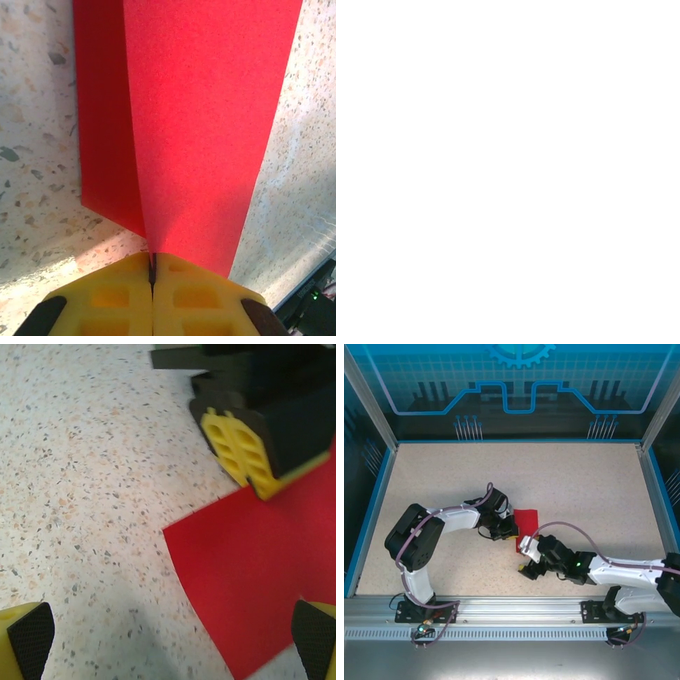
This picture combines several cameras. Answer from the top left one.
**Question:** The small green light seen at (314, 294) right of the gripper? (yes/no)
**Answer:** Yes

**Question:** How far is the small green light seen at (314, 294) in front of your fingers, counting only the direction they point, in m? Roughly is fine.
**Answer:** 0.19 m

